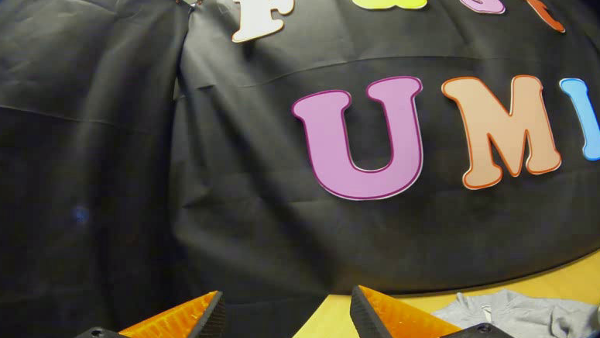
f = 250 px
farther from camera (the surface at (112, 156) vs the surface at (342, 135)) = the surface at (342, 135)
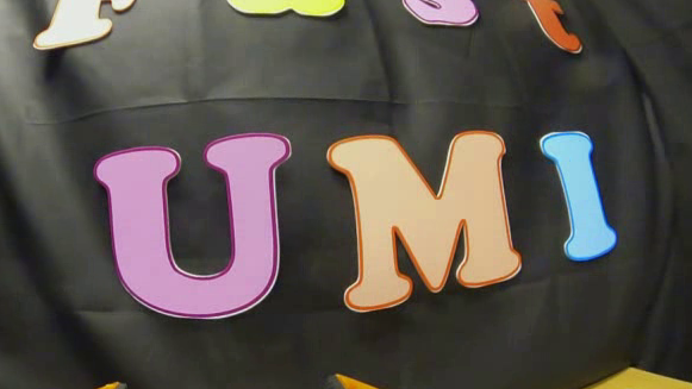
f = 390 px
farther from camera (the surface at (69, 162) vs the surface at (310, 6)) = the surface at (310, 6)
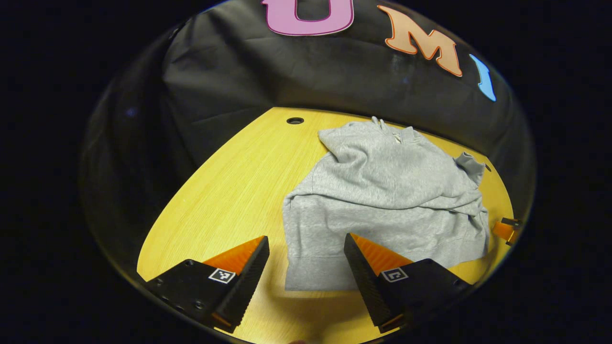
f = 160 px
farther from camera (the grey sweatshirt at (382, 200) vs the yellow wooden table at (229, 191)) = the yellow wooden table
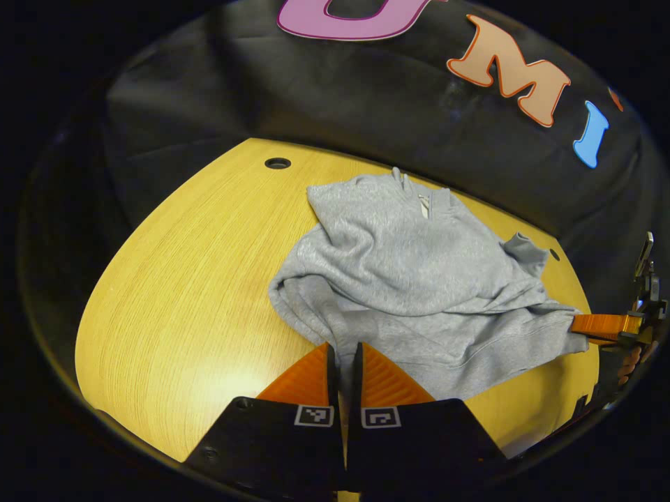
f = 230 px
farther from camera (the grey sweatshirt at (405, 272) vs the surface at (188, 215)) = the surface at (188, 215)
